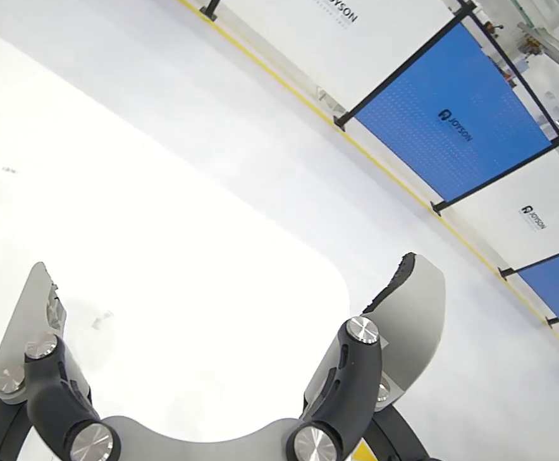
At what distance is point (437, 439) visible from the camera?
168.5 centimetres

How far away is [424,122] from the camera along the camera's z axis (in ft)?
9.605

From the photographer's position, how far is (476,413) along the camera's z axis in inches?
81.76

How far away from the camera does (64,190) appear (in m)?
0.253

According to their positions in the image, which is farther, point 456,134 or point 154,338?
point 456,134

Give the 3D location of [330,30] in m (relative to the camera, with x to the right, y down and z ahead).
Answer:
(0.369, -1.516, 2.458)

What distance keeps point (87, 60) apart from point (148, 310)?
5.136 ft

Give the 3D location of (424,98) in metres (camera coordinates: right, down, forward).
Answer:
(1.164, -1.064, 2.773)

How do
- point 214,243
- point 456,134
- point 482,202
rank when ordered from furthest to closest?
point 482,202 > point 456,134 > point 214,243

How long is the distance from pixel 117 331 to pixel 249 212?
0.737ft

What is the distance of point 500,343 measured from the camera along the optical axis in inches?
113.05

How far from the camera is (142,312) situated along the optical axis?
0.247m

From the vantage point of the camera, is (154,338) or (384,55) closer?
(154,338)

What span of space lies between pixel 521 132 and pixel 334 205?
1985 millimetres

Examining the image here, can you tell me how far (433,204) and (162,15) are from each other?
3.015 meters

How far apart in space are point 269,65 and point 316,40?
41.1 centimetres

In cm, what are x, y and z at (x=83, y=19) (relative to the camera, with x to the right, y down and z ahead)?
(-99.2, -108.6, 139.7)

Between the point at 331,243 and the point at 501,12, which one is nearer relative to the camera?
the point at 331,243

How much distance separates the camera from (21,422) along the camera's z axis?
0.223ft

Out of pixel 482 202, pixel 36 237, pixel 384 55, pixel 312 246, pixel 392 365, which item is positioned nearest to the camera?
pixel 392 365

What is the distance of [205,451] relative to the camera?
0.182ft

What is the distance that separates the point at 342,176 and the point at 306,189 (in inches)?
20.31

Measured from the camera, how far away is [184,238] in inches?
12.42
